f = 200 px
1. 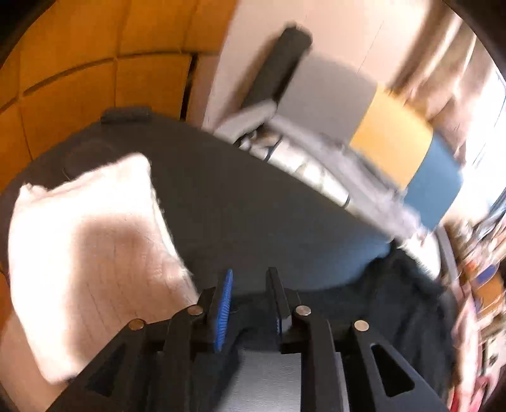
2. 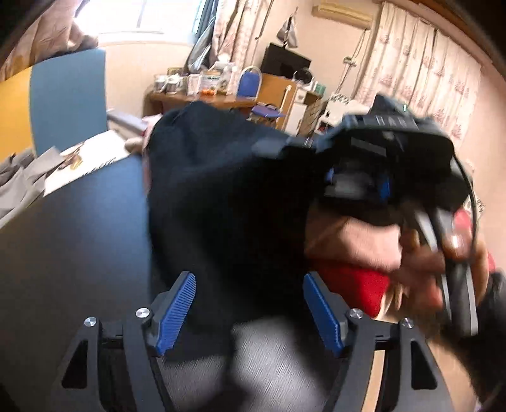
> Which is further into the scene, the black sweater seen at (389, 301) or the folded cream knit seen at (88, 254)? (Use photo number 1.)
the black sweater
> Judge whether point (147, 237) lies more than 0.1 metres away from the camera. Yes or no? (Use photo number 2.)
yes
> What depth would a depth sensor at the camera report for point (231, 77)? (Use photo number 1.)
approximately 0.942 metres
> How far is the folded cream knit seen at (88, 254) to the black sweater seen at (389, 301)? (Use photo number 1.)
approximately 0.479 metres
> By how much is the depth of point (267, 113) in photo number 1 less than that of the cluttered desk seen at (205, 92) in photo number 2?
0.233 metres
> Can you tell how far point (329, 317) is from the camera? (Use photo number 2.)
approximately 0.072 metres
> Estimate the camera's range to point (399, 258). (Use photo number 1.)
approximately 0.370 metres
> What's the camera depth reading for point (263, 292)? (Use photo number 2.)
approximately 0.206 metres
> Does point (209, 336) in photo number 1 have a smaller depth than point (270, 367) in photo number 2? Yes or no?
yes
